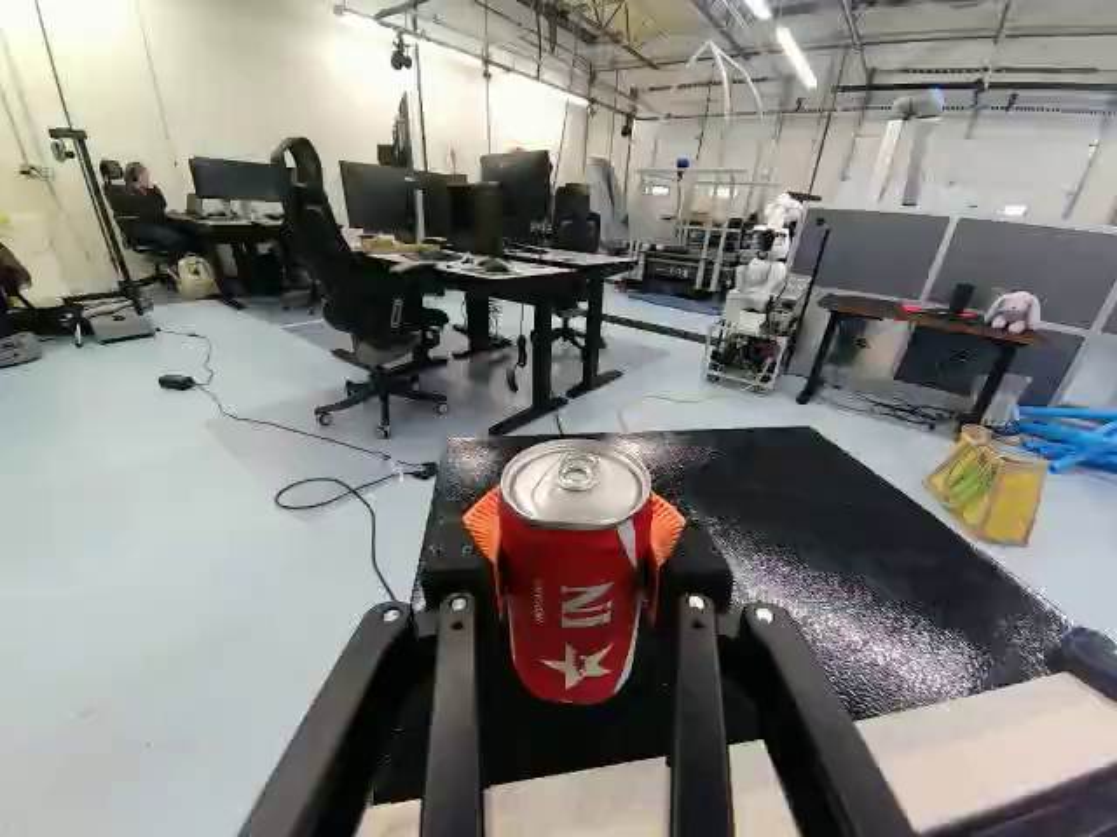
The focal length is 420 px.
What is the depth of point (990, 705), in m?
0.232
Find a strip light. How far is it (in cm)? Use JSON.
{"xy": [808, 74], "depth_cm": 535.9}
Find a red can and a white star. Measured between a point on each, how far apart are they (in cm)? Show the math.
Red can: at (576, 496), depth ≈ 14.7 cm
White star: at (590, 666), depth ≈ 16.9 cm
Gap in the image plane ≈ 7.2 cm
Depth gap = 16.9 − 14.7 = 2.2 cm
Total distance = √(gap in the image plane² + depth gap²) = √(7.2² + 2.2²) = 7.5 cm
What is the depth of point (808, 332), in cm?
304.8
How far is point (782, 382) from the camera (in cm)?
311.8
